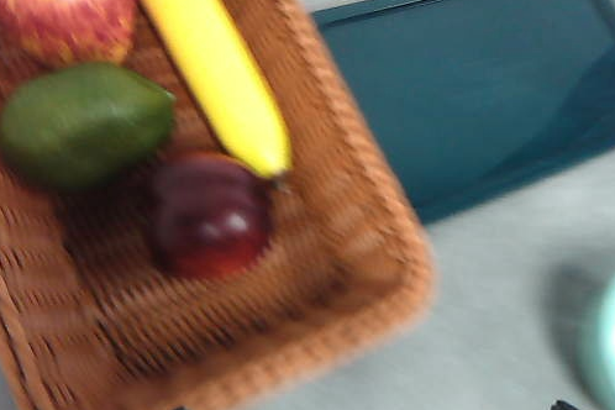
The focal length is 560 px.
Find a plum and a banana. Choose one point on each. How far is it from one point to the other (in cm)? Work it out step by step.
Plum: at (209, 216), depth ≈ 26.1 cm
Banana: at (217, 74), depth ≈ 30.4 cm
Gap across the image ≈ 8.2 cm
Depth gap = 30.4 - 26.1 = 4.3 cm
Total distance = √(gap across the image² + depth gap²) = √(8.2² + 4.3²) = 9.3 cm
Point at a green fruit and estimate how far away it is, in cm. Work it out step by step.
Position in the image: (83, 121)
Edges: (4, 156), (166, 91)
Size in the image = √((166 - 4)² + (156 - 91)²) = 175 px
Physical size ≈ 8.3 cm
Depth = focal length × physical size / size in the image = 560 × 8.3 / 175 = 26.6 cm
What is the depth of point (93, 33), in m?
0.29
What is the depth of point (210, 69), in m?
0.30
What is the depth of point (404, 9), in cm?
40.3
